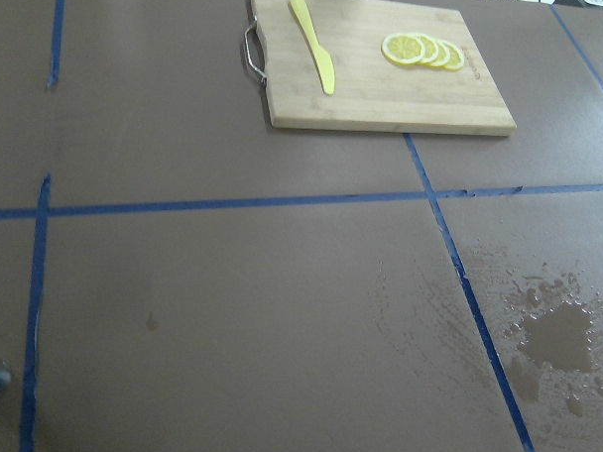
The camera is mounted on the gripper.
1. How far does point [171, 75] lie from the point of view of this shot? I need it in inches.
21.1
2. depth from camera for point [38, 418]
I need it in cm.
33.7
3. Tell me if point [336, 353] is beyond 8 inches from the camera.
Yes.
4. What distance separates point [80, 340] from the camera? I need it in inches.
14.6
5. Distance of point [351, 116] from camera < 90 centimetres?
Yes.
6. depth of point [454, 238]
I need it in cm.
51.0
